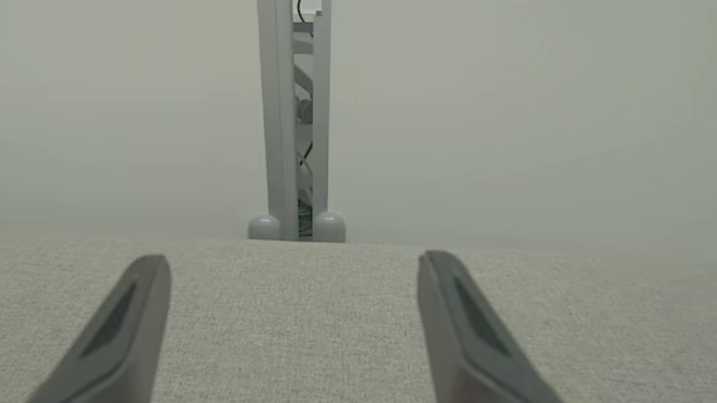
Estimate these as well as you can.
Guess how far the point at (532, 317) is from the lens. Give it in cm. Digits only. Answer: 35.7
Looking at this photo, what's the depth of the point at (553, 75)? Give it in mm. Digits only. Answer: 660
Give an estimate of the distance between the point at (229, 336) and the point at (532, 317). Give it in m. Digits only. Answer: 0.169
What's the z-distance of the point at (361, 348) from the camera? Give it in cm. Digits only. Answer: 31.7
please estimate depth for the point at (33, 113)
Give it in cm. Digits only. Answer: 66.6
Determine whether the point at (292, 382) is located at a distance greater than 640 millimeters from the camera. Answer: Nope
